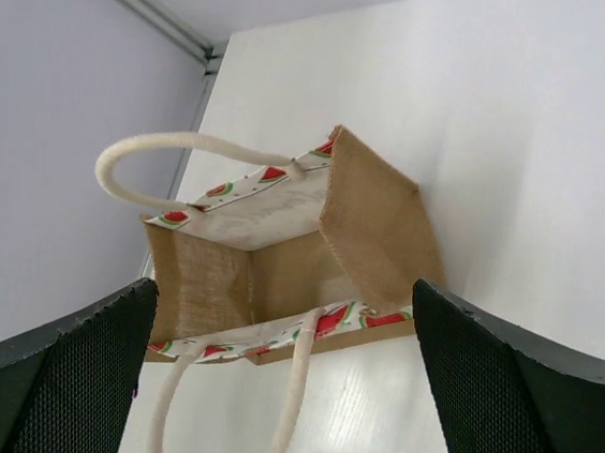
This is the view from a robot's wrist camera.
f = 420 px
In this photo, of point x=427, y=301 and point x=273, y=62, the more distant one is point x=273, y=62.
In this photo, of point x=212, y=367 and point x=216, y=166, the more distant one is point x=216, y=166.
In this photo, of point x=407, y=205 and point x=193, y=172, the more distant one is point x=193, y=172.
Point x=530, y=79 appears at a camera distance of 37.5 centimeters.
